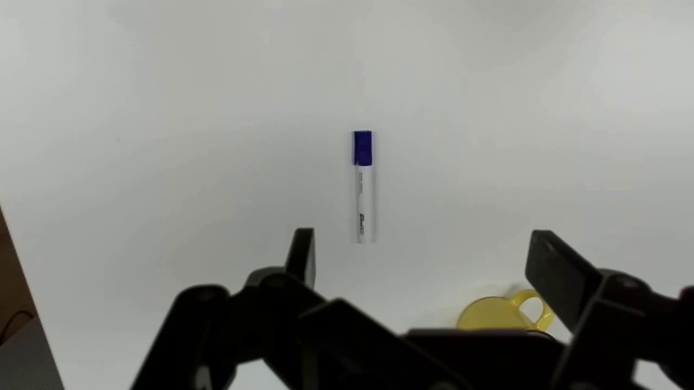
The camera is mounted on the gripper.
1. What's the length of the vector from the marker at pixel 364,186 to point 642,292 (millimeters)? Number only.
339
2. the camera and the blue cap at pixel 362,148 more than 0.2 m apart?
Yes
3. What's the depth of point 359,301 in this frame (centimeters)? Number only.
49.1
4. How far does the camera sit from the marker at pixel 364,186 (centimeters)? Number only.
44.1
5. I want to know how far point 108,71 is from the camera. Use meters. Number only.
0.384
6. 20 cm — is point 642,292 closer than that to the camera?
Yes
